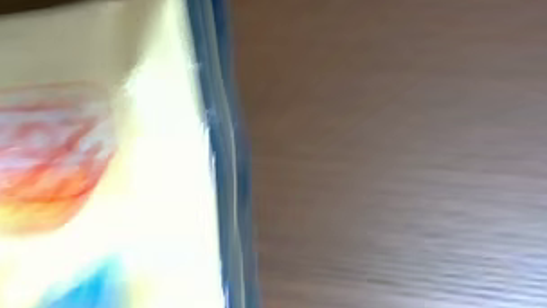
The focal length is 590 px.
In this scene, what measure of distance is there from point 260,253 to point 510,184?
0.224 feet

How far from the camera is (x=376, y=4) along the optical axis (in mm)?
146

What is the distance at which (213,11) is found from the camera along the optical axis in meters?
0.145

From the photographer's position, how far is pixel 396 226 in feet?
0.542

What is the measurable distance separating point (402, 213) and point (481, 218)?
0.021 meters

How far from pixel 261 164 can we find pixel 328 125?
2.1 cm

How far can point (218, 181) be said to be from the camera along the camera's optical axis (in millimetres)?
154

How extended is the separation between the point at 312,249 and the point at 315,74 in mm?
50

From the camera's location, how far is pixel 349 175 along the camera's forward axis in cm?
16.1

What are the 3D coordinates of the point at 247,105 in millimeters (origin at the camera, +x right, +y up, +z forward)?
(-7, 13, 154)

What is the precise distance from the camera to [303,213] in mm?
164

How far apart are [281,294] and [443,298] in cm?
4.5

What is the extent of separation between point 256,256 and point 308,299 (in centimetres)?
2.0

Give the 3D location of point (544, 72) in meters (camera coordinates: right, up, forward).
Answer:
(0.064, 0.019, 0.152)

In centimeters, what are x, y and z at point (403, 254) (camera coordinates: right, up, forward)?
(3.5, -2.8, 16.8)

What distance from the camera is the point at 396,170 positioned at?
0.524 feet

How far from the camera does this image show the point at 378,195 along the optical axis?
16.2cm

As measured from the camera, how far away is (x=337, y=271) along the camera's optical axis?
0.170m
